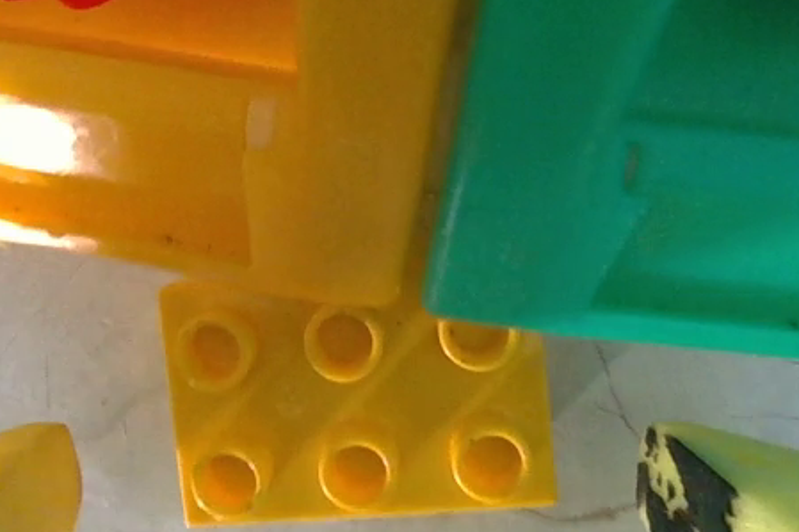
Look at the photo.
> Is it true that the part of the green bin @ (586, 34) is anywhere but the left half of the image?
yes
> If this photo were flipped top-to-bottom, on which side of centre would the green bin @ (586, 34) be: right or left?
right
